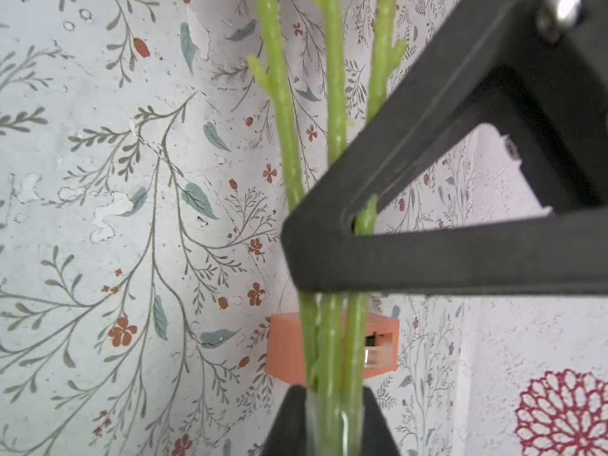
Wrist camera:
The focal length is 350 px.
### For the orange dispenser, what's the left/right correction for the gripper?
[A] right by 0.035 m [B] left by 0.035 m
[B] left by 0.035 m

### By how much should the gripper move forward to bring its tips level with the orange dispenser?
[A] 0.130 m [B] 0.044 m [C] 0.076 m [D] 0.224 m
[A] 0.130 m

